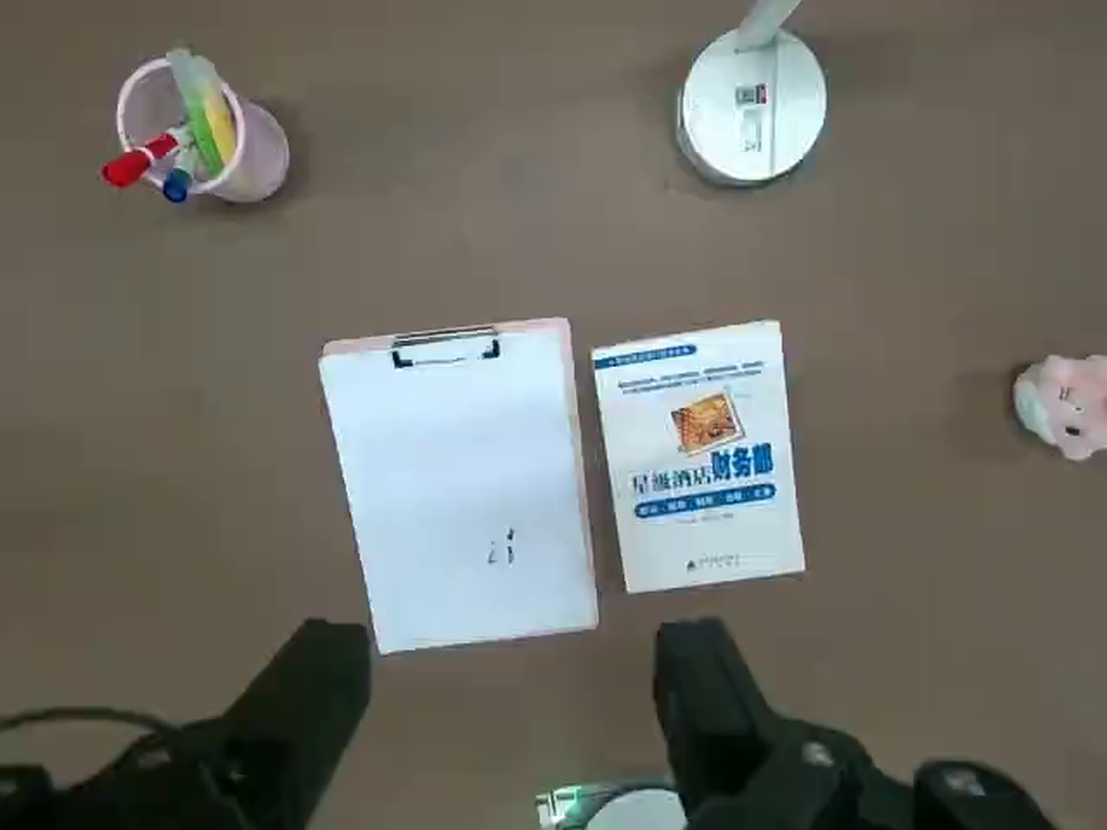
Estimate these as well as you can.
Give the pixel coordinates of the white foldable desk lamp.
column 748, row 104

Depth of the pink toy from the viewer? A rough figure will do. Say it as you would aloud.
Fifty-seven centimetres.

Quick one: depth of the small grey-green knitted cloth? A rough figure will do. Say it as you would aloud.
Can't see any small grey-green knitted cloth.

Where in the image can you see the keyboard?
Not in the image.

